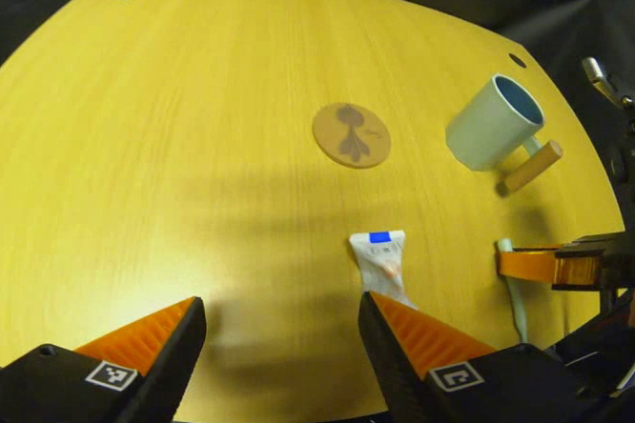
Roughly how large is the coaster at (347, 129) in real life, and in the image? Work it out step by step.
Actual size ≈ 8.7 cm
Opposite edges: (314, 117), (387, 153)
Size in the image = √((387 - 314)² + (153 - 117)²) = 81 px
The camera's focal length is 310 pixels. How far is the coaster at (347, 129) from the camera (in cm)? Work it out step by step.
Depth = focal length × actual size / size in the image = 310 × 8.7 / 81 = 33.3 cm
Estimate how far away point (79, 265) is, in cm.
19.3
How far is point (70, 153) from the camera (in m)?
0.239
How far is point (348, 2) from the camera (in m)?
0.480
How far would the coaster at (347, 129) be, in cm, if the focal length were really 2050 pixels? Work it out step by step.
Depth = focal length × actual size / size in the image = 2050 × 8.7 / 81 = 220.2 cm
